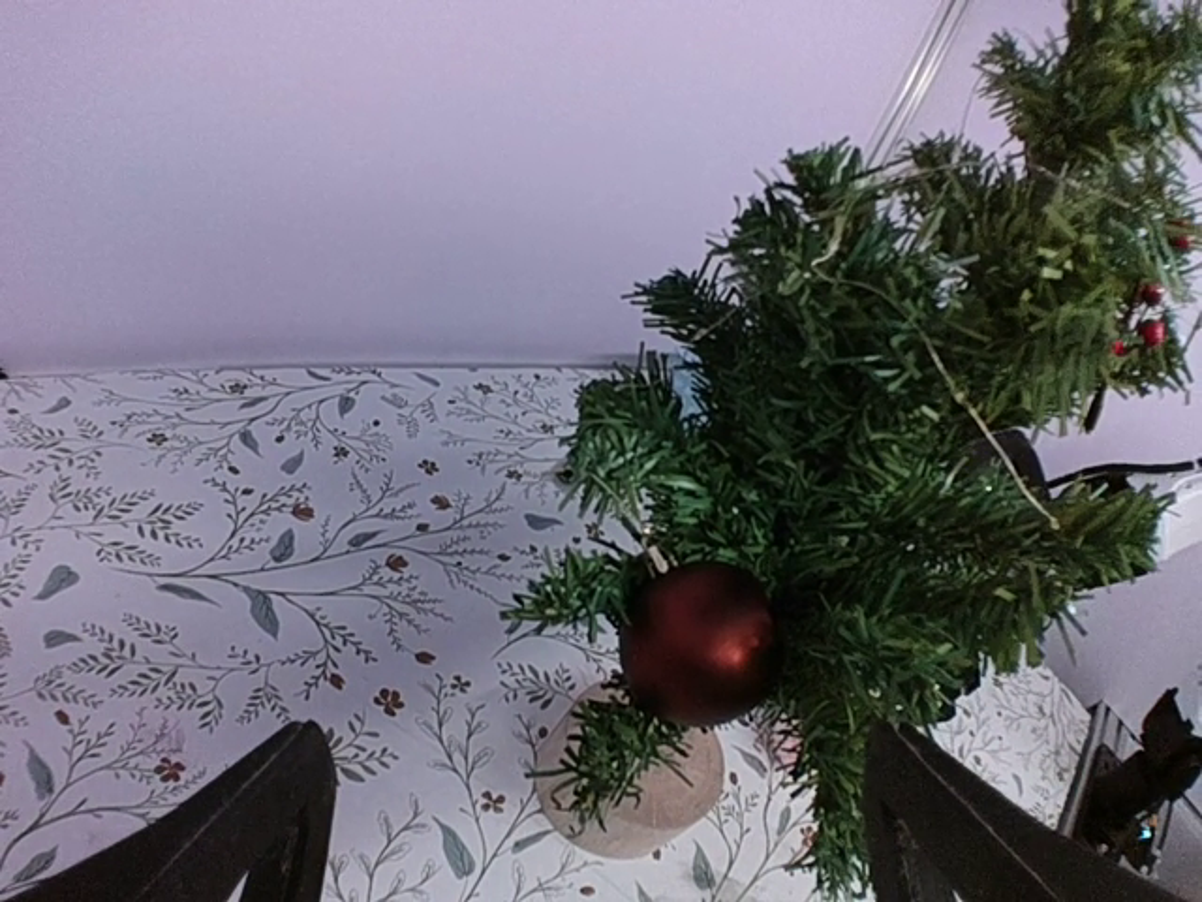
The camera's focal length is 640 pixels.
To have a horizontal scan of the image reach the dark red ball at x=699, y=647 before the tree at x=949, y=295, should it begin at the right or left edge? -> left
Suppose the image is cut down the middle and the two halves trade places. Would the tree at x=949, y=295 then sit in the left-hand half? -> yes
